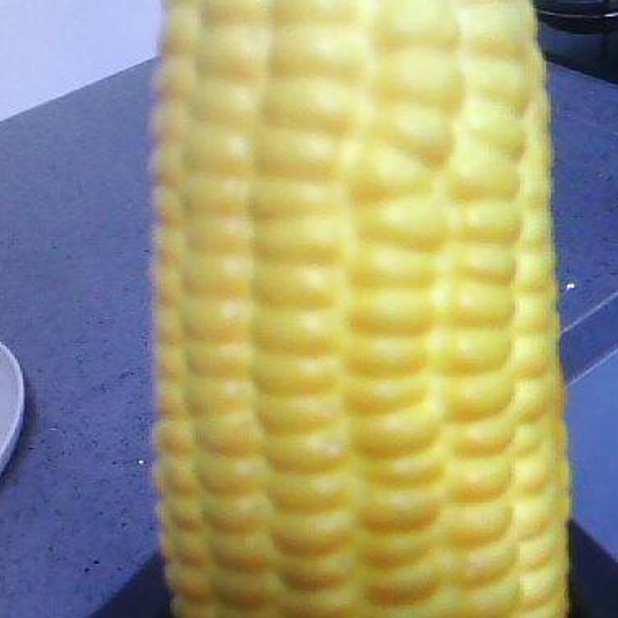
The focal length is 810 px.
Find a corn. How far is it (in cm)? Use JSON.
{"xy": [363, 470], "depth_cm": 7.6}
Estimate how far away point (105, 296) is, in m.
0.582
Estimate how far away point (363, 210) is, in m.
0.072
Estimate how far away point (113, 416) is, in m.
0.492
